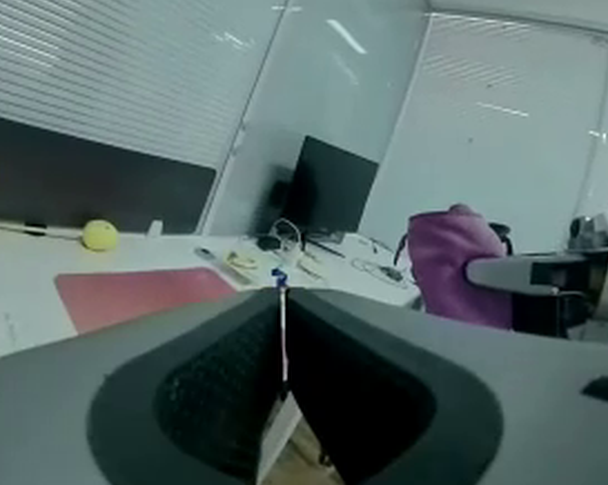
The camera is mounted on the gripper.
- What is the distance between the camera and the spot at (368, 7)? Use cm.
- It's about 129.8 cm away.
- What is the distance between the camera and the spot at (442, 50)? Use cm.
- It's about 182.1 cm away.
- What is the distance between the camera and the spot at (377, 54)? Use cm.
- It's about 152.6 cm away.
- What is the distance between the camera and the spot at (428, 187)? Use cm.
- It's about 196.1 cm away.
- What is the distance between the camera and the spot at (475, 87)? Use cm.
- It's about 175.4 cm away.
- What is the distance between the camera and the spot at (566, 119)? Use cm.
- It's about 151.8 cm away.
